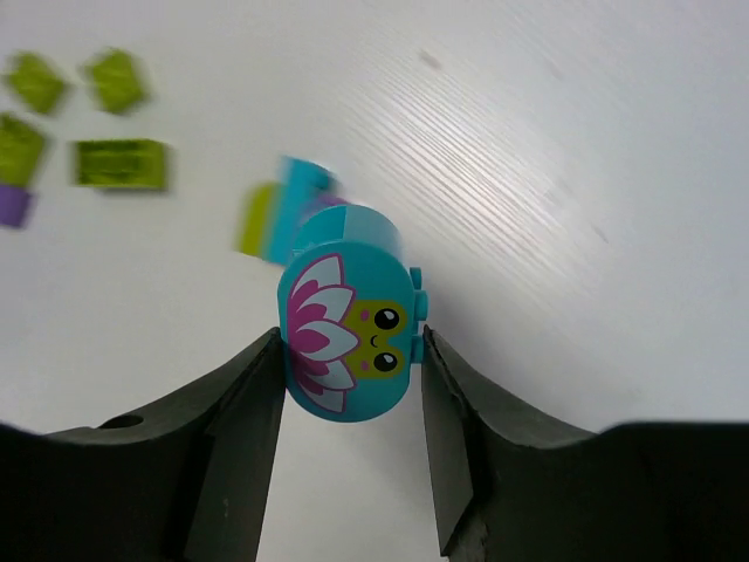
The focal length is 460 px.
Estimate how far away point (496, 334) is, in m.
0.277
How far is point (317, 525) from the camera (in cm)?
31.9
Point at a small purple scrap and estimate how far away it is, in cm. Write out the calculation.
Position in the image: (14, 198)
Edges: (16, 187), (16, 227)
Size in pixels = 227 − 187 = 40 px
Actual size ≈ 3.1 cm
Depth = focal length × actual size / size in pixels = 460 × 3.1 / 40 = 35.6 cm
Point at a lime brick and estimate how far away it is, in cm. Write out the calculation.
Position in the image: (108, 164)
Edges: (75, 165), (166, 165)
Size in pixels = 166 − 75 = 91 px
Actual size ≈ 6.2 cm
Depth = focal length × actual size / size in pixels = 460 × 6.2 / 91 = 31.3 cm
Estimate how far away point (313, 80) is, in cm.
28.8
